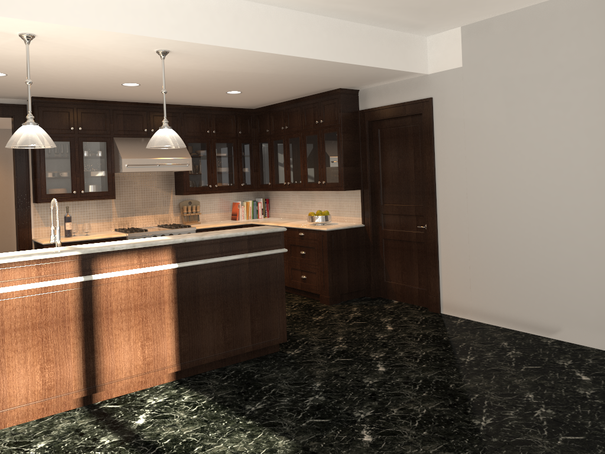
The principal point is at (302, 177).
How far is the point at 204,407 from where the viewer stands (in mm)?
3519

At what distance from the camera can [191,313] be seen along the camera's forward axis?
4036 millimetres

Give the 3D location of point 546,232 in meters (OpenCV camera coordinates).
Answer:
(2.19, 0.49, 4.67)

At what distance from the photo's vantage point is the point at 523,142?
4822mm

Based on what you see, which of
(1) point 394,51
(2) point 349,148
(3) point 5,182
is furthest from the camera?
(3) point 5,182

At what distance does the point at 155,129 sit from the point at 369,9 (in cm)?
359

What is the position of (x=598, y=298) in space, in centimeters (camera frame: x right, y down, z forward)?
(246, 101, 433)

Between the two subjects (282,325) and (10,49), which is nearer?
(10,49)

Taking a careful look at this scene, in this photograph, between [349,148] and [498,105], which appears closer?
[498,105]

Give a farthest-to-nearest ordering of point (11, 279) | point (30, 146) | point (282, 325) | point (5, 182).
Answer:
point (5, 182) > point (282, 325) > point (30, 146) > point (11, 279)

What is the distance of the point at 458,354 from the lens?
4.35 m

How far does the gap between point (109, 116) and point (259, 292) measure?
3.52 meters

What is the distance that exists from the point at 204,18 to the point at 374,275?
3.80m

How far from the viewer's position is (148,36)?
3.80 metres

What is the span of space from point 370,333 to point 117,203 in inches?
152

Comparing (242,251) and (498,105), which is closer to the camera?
(242,251)

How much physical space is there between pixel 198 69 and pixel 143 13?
122cm

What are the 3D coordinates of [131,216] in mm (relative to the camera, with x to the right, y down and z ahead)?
(-2323, 521, 7084)

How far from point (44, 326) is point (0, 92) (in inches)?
136

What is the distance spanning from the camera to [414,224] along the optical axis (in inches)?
237

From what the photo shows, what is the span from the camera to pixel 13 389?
3296 mm

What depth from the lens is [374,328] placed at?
516 cm

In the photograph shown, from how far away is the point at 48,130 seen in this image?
6.21 meters
